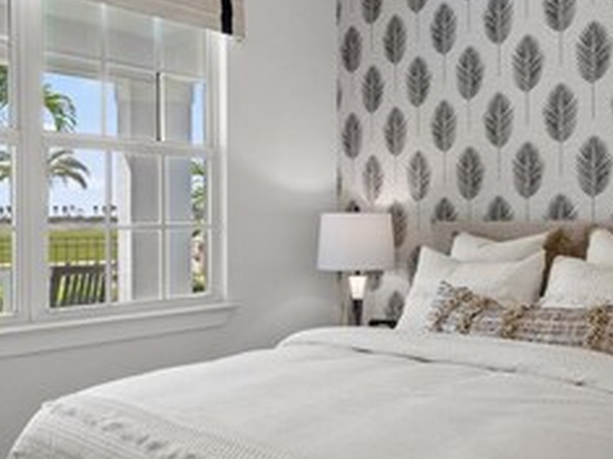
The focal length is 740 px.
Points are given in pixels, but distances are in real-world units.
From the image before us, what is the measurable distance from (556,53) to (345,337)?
5.58ft

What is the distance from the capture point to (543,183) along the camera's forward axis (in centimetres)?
339

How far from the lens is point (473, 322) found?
8.90 feet

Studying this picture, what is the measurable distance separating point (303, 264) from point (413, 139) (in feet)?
3.13

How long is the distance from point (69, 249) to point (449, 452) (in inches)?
91.8

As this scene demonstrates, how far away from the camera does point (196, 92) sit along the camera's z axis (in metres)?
3.90

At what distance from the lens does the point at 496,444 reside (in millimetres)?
1549

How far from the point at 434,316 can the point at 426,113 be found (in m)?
1.44

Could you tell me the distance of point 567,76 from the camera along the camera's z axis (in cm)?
328

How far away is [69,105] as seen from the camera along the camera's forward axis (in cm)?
344

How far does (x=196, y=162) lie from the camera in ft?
12.8

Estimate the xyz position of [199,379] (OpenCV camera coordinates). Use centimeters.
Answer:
(-29, 44, 222)

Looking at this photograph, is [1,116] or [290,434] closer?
[290,434]

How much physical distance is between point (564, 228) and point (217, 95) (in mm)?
1895

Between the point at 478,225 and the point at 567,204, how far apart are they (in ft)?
1.48

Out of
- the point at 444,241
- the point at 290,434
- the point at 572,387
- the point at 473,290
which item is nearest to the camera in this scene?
the point at 290,434

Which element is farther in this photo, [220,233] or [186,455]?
[220,233]

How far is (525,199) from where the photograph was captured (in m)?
3.46

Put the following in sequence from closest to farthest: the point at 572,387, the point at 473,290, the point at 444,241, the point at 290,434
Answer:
the point at 290,434
the point at 572,387
the point at 473,290
the point at 444,241

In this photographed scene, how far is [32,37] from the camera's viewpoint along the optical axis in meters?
3.25

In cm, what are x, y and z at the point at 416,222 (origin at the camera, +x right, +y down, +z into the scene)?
(62, -4, 396)

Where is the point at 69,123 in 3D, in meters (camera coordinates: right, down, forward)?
(-1.01, -0.46, 3.43)

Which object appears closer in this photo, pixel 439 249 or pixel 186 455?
pixel 186 455
